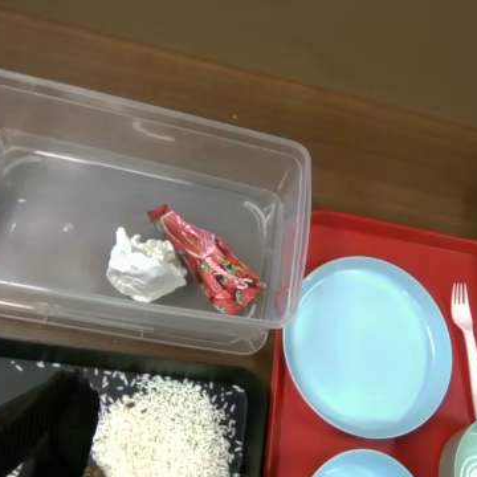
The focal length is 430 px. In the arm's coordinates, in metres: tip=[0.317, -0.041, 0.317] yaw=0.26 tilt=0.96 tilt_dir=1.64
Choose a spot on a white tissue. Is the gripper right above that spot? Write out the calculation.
White tissue: pixel (145, 273)
Going straight down, the gripper lands at: (203, 441)
Gap right in the picture ~ -0.068 m
Gap up in the picture ~ 0.130 m
Picture right, in the arm's axes = (cos(yaw), sin(yaw)) = (cos(0.26), sin(0.26)) = (0.966, 0.257)
Picture up, in the arm's axes = (-sin(yaw), cos(yaw)) = (-0.257, 0.966)
Move = gap right * picture right + gap up * picture up = -0.068 * (0.966, 0.257) + 0.130 * (-0.257, 0.966) = (-0.099, 0.108) m
Goal = tip + move = (0.317, -0.041) + (-0.099, 0.108) = (0.218, 0.067) m
Distance to move = sqrt((-0.099)**2 + 0.108**2) = 0.147 m
Lined up (within 0.02 m)? 0.147 >= 0.02, so no
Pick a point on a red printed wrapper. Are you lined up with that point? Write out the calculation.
Red printed wrapper: pixel (232, 285)
Going straight down, the gripper lands at: (203, 441)
Gap right in the picture ~ 0.012 m
Gap up in the picture ~ 0.144 m
Picture right, in the arm's axes = (cos(yaw), sin(yaw)) = (cos(0.26), sin(0.26)) = (0.966, 0.257)
Picture up, in the arm's axes = (-sin(yaw), cos(yaw)) = (-0.257, 0.966)
Move = gap right * picture right + gap up * picture up = 0.012 * (0.966, 0.257) + 0.144 * (-0.257, 0.966) = (-0.025, 0.142) m
Goal = tip + move = (0.317, -0.041) + (-0.025, 0.142) = (0.292, 0.101) m
Distance to move = sqrt((-0.025)**2 + 0.142**2) = 0.144 m
Lined up (within 0.02 m)? 0.144 >= 0.02, so no
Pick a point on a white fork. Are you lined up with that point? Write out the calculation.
White fork: pixel (463, 317)
Going straight down, the gripper lands at: (203, 441)
Gap right in the picture ~ 0.281 m
Gap up in the picture ~ 0.136 m
Picture right, in the arm's axes = (cos(yaw), sin(yaw)) = (cos(0.26), sin(0.26)) = (0.966, 0.257)
Picture up, in the arm's axes = (-sin(yaw), cos(yaw)) = (-0.257, 0.966)
Move = gap right * picture right + gap up * picture up = 0.281 * (0.966, 0.257) + 0.136 * (-0.257, 0.966) = (0.236, 0.204) m
Goal = tip + move = (0.317, -0.041) + (0.236, 0.204) = (0.553, 0.163) m
Distance to move = sqrt(0.236**2 + 0.204**2) = 0.312 m
Lined up (within 0.02 m)? 0.312 >= 0.02, so no
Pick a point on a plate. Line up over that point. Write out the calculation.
Plate: pixel (369, 345)
Going straight down, the gripper lands at: (203, 441)
Gap right in the picture ~ 0.163 m
Gap up in the picture ~ 0.097 m
Picture right, in the arm's axes = (cos(yaw), sin(yaw)) = (cos(0.26), sin(0.26)) = (0.966, 0.257)
Picture up, in the arm's axes = (-sin(yaw), cos(yaw)) = (-0.257, 0.966)
Move = gap right * picture right + gap up * picture up = 0.163 * (0.966, 0.257) + 0.097 * (-0.257, 0.966) = (0.133, 0.136) m
Goal = tip + move = (0.317, -0.041) + (0.133, 0.136) = (0.450, 0.095) m
Distance to move = sqrt(0.133**2 + 0.136**2) = 0.190 m
Lined up before the move (within 0.02 m)? 0.190 >= 0.02, so no
